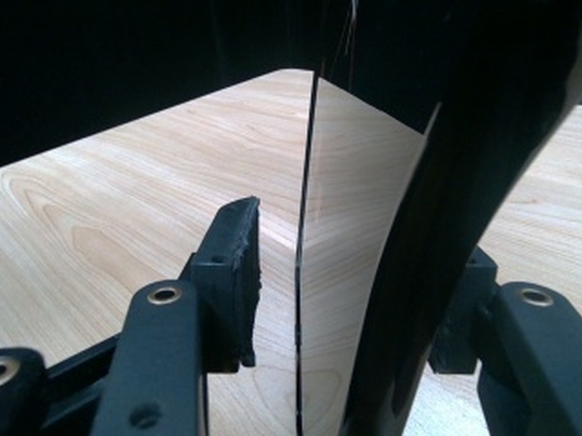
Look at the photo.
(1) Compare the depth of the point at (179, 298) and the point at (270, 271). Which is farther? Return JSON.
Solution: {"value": "point at (270, 271)"}
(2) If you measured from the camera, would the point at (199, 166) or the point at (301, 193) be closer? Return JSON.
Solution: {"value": "point at (301, 193)"}
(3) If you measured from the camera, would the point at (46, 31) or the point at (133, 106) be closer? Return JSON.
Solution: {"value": "point at (46, 31)"}
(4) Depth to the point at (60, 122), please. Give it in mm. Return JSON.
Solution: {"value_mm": 1012}
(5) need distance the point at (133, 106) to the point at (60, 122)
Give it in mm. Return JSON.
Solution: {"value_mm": 199}
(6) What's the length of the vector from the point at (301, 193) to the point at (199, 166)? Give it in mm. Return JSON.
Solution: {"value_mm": 120}
